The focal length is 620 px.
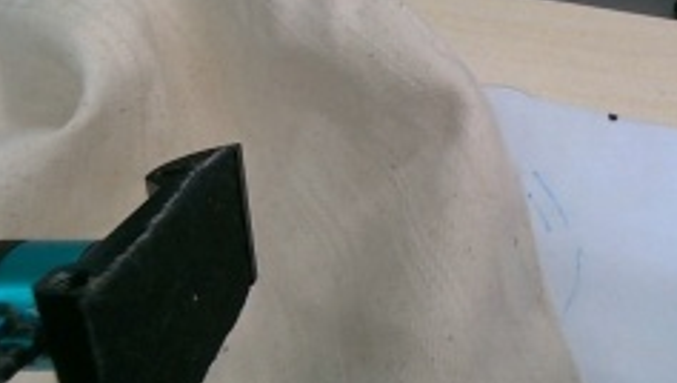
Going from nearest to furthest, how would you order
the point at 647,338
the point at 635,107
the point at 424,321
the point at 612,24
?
the point at 424,321 → the point at 647,338 → the point at 635,107 → the point at 612,24

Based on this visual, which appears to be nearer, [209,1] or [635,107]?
[209,1]

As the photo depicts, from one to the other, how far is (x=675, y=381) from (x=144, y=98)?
0.465 feet

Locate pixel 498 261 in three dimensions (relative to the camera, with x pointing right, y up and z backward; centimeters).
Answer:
(2.8, -1.2, -10.5)

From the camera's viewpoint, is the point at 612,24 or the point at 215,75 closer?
the point at 215,75

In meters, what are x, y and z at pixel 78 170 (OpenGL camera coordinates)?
(-0.056, 0.005, -0.149)

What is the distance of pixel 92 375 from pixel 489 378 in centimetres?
5.7

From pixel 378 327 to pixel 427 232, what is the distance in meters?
0.018

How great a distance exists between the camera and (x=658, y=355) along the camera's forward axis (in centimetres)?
14.1

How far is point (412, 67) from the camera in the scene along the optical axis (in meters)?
0.120

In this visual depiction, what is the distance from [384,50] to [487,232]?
4.3 cm

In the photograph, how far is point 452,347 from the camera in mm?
96

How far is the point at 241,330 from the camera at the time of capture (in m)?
0.142

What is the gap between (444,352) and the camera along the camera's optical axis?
9.6cm

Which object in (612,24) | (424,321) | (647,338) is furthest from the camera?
(612,24)

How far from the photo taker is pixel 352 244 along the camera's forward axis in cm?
12.4

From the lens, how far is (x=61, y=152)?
0.145 m

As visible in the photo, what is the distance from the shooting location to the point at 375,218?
0.121m

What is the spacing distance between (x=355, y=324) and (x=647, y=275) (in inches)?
3.44

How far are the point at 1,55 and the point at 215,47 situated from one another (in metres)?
0.055

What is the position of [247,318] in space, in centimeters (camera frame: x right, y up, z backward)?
(-1.9, -2.7, -14.2)

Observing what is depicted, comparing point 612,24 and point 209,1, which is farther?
point 612,24

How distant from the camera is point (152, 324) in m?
0.076
